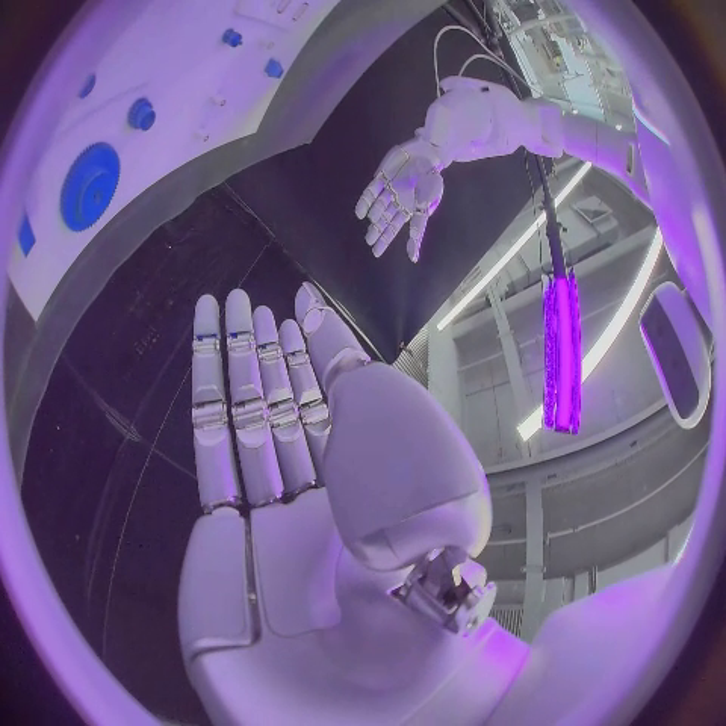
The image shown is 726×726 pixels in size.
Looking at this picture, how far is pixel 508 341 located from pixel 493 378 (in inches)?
25.50

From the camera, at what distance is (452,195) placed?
91.7cm

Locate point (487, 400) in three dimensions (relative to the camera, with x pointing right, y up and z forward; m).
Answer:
(1.934, -0.435, 2.611)

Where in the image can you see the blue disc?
[91, 186]

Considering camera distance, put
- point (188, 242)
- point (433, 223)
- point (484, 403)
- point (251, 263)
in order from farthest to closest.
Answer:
1. point (484, 403)
2. point (433, 223)
3. point (251, 263)
4. point (188, 242)

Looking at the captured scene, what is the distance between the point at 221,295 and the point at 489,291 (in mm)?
3242

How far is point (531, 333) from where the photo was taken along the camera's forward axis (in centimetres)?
222.1

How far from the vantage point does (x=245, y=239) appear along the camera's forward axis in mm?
760

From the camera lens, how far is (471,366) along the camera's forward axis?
2766 mm

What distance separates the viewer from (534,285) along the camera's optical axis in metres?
2.273

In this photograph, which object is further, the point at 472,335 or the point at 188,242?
the point at 472,335

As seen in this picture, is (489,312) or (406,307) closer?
(406,307)

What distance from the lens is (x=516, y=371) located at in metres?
1.963

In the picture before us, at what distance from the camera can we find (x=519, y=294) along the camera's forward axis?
2444mm

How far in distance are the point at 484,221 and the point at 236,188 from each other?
1.374 metres

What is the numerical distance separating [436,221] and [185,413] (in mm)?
1389

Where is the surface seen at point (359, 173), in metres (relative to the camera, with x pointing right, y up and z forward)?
(0.016, 0.700, 0.786)

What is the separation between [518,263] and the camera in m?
2.490
